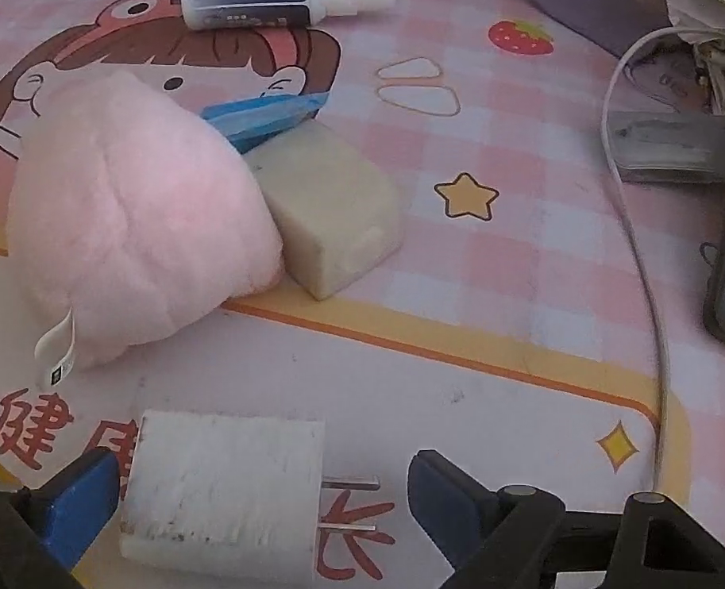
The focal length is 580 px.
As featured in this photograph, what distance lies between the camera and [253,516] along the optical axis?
0.442 ft

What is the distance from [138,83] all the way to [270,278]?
0.075m

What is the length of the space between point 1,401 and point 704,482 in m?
0.241

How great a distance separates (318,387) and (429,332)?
0.042 meters

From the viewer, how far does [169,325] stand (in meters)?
0.158

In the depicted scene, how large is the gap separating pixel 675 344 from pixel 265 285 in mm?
149

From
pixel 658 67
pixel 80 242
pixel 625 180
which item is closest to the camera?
pixel 80 242

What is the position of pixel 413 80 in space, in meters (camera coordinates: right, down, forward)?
(0.027, -0.103, 0.276)

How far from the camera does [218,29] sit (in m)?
0.303

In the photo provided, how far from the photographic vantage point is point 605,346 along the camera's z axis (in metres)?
0.195

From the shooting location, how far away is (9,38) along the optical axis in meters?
0.315

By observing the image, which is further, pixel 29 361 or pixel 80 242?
pixel 29 361

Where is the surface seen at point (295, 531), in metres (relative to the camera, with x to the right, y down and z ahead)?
(-0.015, 0.056, 0.132)

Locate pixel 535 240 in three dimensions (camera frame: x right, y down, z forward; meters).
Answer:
(0.067, -0.021, 0.220)

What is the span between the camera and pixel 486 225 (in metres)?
0.223

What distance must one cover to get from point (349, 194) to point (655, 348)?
4.79 inches

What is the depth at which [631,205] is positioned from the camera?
23.3 centimetres

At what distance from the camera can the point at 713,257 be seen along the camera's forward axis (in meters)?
0.218

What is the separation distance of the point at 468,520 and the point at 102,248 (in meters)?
0.105

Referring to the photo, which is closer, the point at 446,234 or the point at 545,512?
the point at 545,512

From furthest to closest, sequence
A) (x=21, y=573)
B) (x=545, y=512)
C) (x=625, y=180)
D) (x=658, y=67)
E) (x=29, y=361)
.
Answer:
(x=658, y=67), (x=625, y=180), (x=29, y=361), (x=545, y=512), (x=21, y=573)

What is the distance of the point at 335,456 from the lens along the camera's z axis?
0.560 feet

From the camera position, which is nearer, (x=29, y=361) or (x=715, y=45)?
(x=29, y=361)
